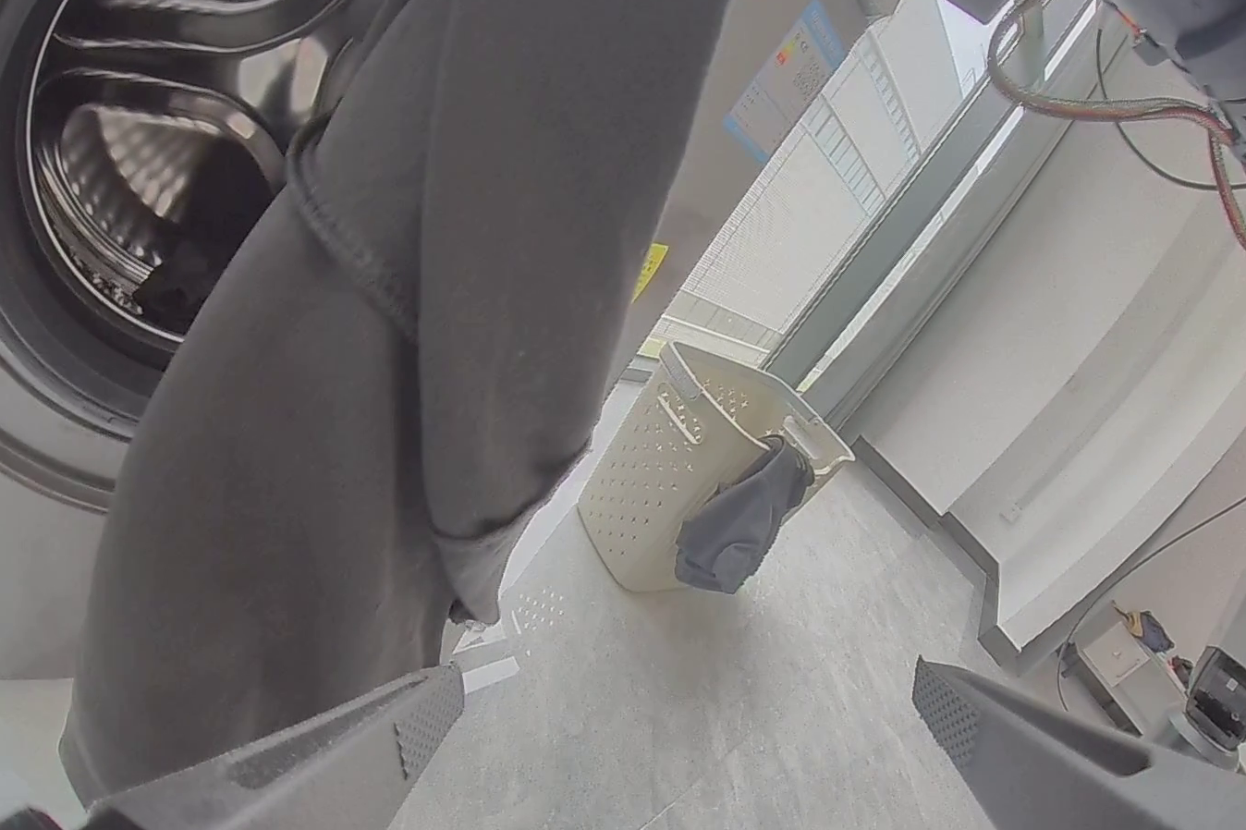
Question: Check this for me: is the cloth at [724, 542] wider than 2in?
A. No
B. Yes
Answer: B

Question: As the camera sees it, how much left or right, up or down, and forward or back does the cloth at [724, 542] need to travel to get to the cream perforated laundry basket at [700, 423]?
A. left: 1.1in, then up: 5.9in, then forward: 1.9in
B. right: 1.1in, then down: 5.9in, then forward: 1.9in
C. left: 1.1in, then down: 5.9in, then forward: 1.9in
D. right: 1.1in, then up: 5.9in, then forward: 1.9in
Answer: A

